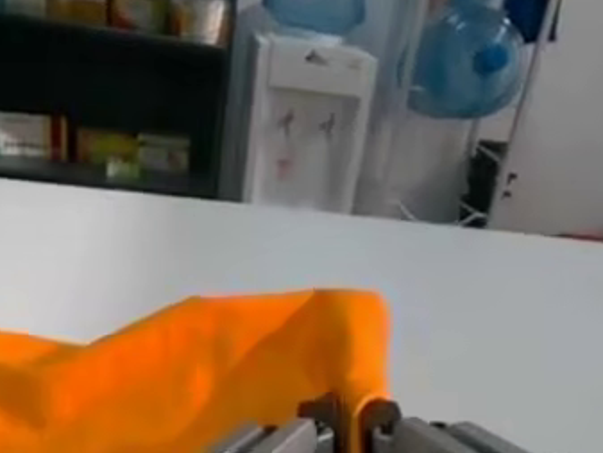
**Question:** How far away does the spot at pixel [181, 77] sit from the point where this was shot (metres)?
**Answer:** 1.75

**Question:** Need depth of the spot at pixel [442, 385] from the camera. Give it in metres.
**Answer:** 0.35

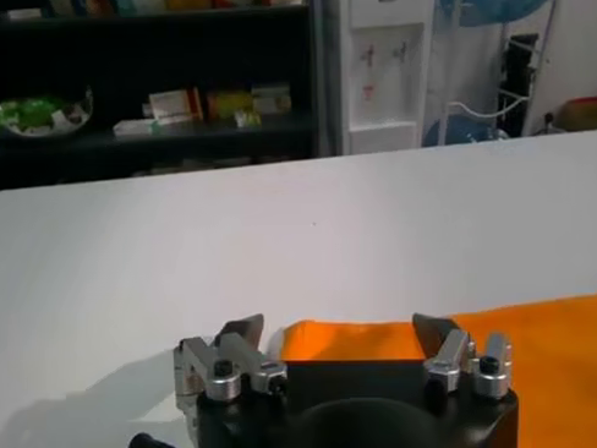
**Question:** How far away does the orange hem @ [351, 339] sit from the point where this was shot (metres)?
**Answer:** 0.24

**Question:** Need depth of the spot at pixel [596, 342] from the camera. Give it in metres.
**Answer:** 0.22

